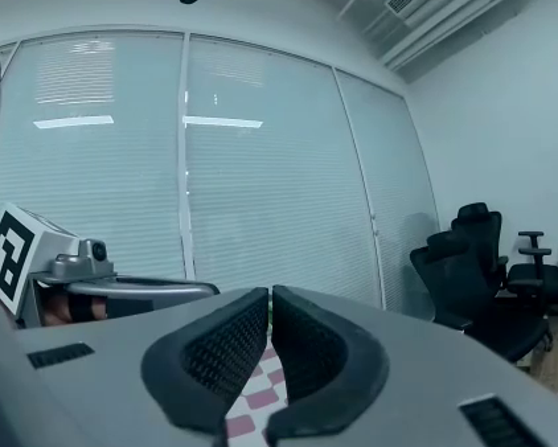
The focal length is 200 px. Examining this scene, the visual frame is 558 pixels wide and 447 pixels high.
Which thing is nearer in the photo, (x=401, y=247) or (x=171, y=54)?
(x=171, y=54)

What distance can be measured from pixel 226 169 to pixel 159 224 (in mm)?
376

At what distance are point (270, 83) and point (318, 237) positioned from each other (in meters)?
0.940

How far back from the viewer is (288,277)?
97.9 centimetres

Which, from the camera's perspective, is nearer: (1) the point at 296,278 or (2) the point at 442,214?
(1) the point at 296,278

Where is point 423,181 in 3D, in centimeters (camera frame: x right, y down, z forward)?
(143.5, -36.4, 169.1)

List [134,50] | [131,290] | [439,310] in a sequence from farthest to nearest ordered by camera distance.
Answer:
[439,310]
[134,50]
[131,290]

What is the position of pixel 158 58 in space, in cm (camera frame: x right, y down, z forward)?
(-64.8, -83.5, 72.6)

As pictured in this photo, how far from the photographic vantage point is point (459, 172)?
1.582 meters

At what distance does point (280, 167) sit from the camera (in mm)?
996

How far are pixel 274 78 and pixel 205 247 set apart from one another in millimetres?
1047

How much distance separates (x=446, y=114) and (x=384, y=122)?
0.873 m

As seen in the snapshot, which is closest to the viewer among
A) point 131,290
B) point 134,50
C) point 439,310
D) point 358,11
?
point 131,290

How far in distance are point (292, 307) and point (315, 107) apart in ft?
4.352

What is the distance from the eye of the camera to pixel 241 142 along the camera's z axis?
2.982ft

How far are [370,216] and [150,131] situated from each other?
134.9cm

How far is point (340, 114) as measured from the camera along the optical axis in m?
1.237

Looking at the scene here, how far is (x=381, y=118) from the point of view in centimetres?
147.6

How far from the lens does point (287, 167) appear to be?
101.4cm

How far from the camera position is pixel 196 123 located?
2.679ft

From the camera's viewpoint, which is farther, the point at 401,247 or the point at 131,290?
the point at 401,247

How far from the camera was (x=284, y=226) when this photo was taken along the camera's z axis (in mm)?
986

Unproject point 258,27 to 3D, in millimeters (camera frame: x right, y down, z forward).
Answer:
(-149, -1385, 1003)
